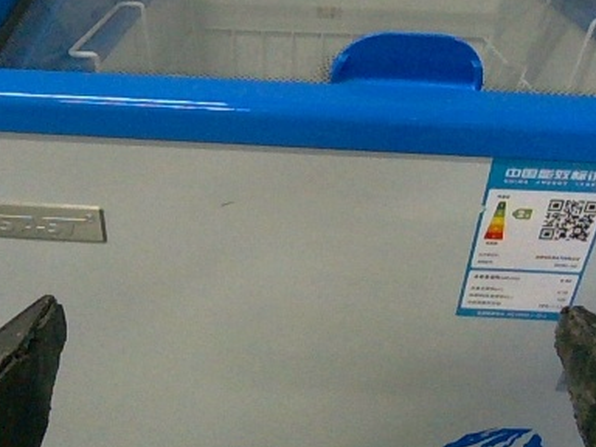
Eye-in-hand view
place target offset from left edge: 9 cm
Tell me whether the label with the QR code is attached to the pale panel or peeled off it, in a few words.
attached to the panel
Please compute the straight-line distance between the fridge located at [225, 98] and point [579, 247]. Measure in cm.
20
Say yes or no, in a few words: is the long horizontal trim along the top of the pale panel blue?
Yes, it's blue.
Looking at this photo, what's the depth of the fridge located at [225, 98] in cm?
30
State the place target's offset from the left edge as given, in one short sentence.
The place target's offset from the left edge is 9 cm.
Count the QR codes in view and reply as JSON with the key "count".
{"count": 1}
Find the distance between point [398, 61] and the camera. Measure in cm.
31
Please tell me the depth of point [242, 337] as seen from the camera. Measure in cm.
38
